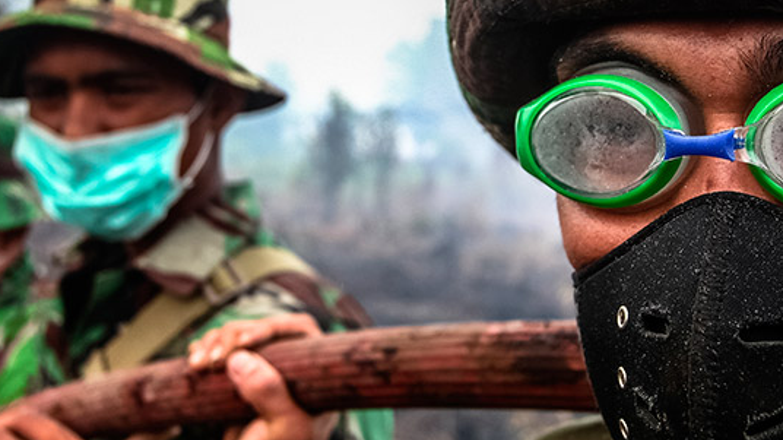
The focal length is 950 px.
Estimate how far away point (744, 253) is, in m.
0.30
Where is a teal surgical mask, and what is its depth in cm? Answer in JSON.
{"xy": [110, 174], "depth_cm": 71.3}
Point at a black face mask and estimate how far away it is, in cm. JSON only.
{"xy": [779, 374], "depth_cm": 29.6}
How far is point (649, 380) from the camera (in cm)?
31.2
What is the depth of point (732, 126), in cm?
32.3
